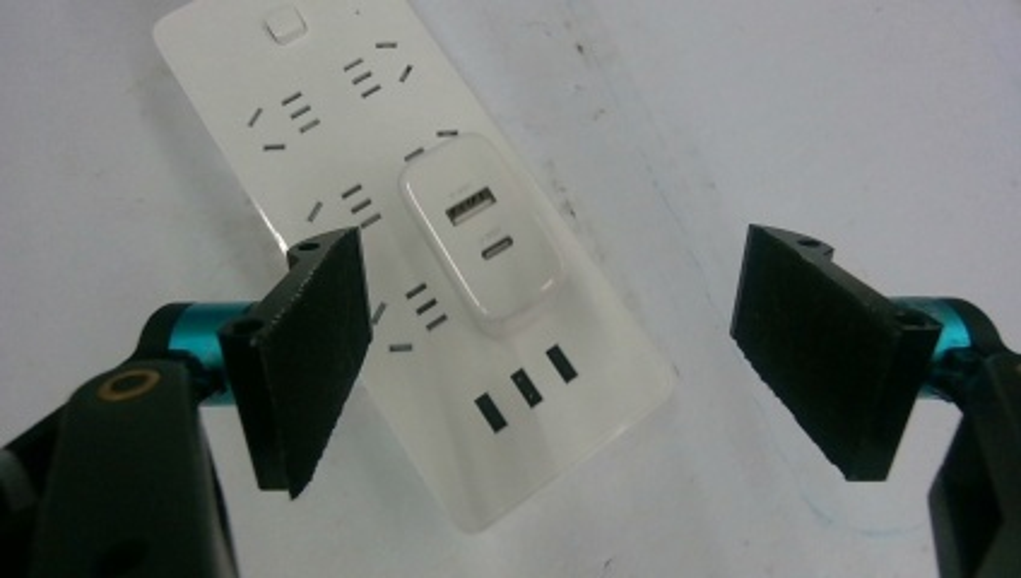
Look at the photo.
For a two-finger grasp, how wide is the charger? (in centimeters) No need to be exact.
4
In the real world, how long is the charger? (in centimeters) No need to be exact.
6
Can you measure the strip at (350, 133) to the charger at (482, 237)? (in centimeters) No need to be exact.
6
